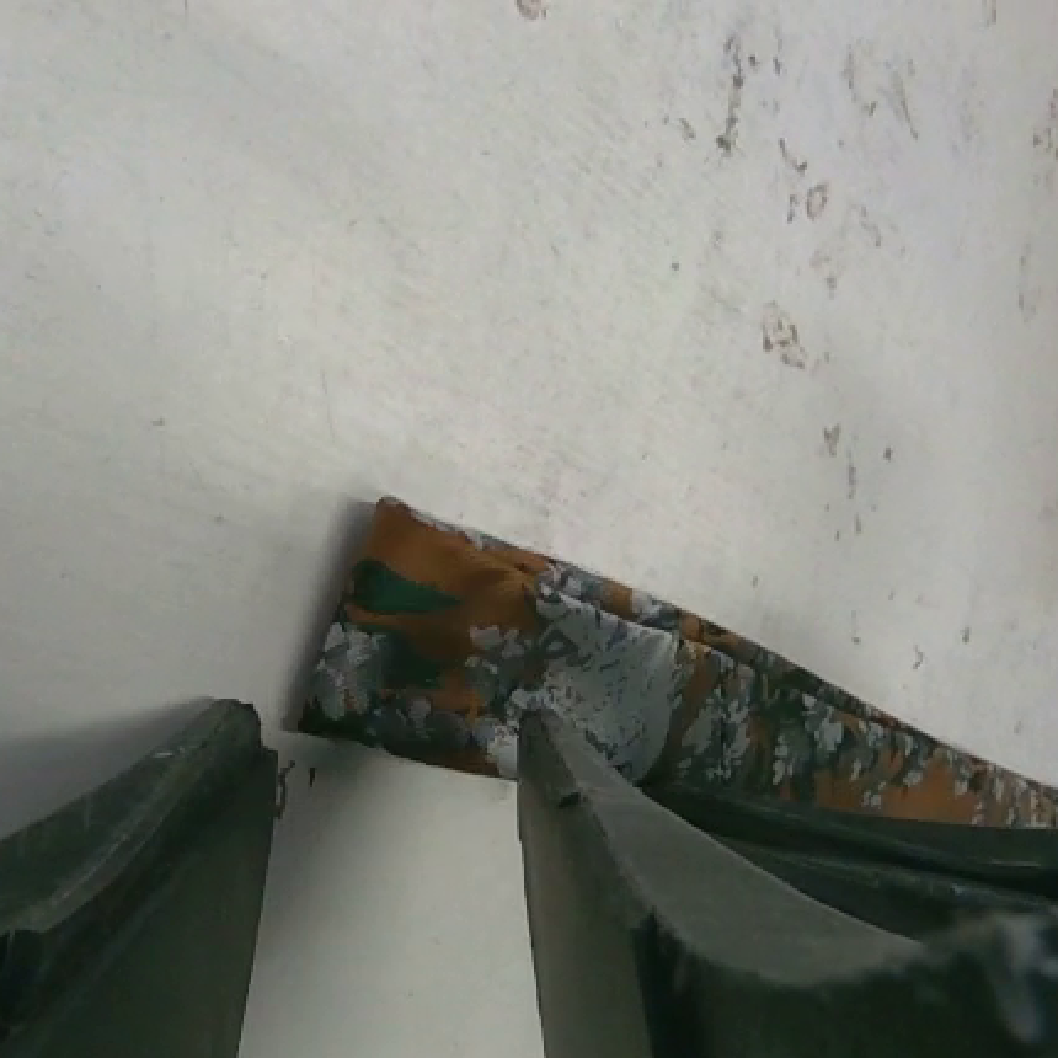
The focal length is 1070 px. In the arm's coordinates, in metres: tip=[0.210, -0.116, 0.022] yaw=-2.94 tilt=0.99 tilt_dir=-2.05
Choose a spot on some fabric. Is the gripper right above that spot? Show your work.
Fabric: pixel (481, 633)
Where the gripper would land: (328, 706)
Error right in the image ≈ 0.024 m
Error up in the image ≈ 0.009 m
Image right, in the arm's axes = (cos(yaw), sin(yaw)) = (cos(-2.94), sin(-2.94)) = (-0.980, -0.200)
Image up, in the arm's axes = (-sin(yaw), cos(yaw)) = (0.200, -0.980)
Move = error right * image right + error up * image up = 0.024 * (-0.980, -0.200) + 0.009 * (0.200, -0.980) = (-0.022, -0.014) m
New position = tip + move = (0.210, -0.116) + (-0.022, -0.014) = (0.188, -0.130) m
Length of the move = sqrt((-0.022)^2 + (-0.014)^2) = 0.026 m
Lined up (within 0.02 m)? 0.026 >= 0.02, so no
